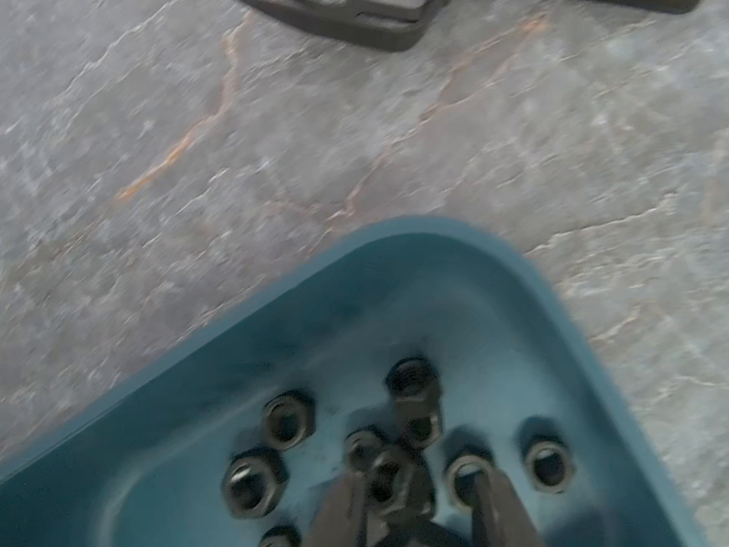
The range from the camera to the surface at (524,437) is 178mm.
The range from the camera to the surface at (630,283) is 177mm.
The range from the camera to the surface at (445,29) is 215mm.
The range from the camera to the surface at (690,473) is 163mm.
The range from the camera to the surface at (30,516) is 200mm.
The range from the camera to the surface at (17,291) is 272mm.
